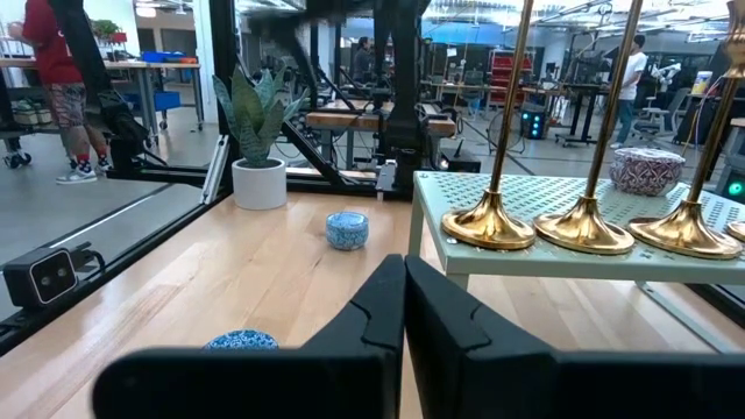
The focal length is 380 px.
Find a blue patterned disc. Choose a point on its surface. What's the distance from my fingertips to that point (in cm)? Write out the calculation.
Where the fingertips would meet: pixel (407, 272), depth ~ 10.9 cm
Blue patterned disc: pixel (241, 339), depth ~ 29.9 cm
Ahead = object depth - fingertip depth = 29.9 - 10.9 = 19.0 cm
Right of the fingertips ~ -11.3 cm
Down from the fingertips ~ 8.6 cm
Straight-line distance = sqrt(ahead**2 + right**2 + down**2) = sqrt(19.0**2 + (-11.3)**2 + 8.6**2) = 23.7 cm
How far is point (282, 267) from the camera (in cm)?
48.8
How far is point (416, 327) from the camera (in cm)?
9.0
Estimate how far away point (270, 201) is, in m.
0.68
